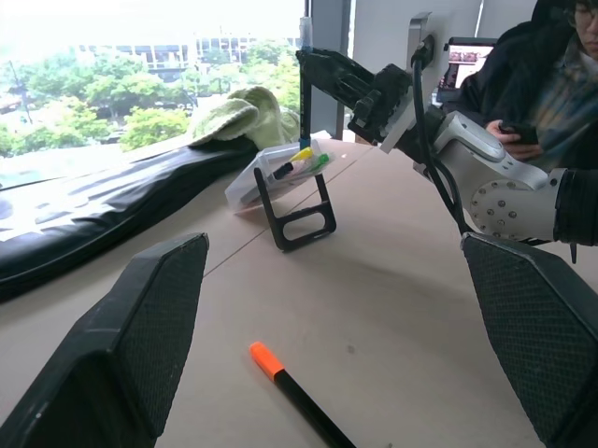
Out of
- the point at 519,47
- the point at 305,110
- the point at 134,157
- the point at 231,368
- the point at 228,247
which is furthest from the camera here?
the point at 519,47

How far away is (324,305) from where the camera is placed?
31.1cm

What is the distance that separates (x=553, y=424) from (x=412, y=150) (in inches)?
9.99

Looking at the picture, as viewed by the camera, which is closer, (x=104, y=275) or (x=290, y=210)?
(x=104, y=275)

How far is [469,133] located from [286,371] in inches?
8.51

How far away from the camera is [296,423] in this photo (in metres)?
0.220

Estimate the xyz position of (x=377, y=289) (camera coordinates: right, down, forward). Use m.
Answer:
(0.070, 0.057, 0.330)

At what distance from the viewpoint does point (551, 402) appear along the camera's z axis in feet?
0.215

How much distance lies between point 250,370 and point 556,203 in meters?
0.242

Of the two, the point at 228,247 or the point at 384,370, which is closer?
the point at 384,370

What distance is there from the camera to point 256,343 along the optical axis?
0.871 ft

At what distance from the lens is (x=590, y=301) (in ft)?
0.208

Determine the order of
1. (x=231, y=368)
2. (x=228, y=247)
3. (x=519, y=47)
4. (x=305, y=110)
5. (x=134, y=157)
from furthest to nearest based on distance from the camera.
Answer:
1. (x=519, y=47)
2. (x=134, y=157)
3. (x=228, y=247)
4. (x=305, y=110)
5. (x=231, y=368)

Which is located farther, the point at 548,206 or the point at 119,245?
the point at 119,245

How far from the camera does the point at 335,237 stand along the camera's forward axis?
0.411m

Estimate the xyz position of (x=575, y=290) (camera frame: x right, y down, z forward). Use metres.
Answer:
(0.050, 0.012, 0.066)

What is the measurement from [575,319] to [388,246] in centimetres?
33.4

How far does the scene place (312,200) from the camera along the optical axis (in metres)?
0.485

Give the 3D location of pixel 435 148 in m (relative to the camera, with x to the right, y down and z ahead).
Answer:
(0.106, -0.060, 0.283)

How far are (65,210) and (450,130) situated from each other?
365mm

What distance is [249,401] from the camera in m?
0.231

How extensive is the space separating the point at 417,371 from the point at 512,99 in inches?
34.78

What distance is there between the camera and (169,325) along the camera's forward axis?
0.243 feet
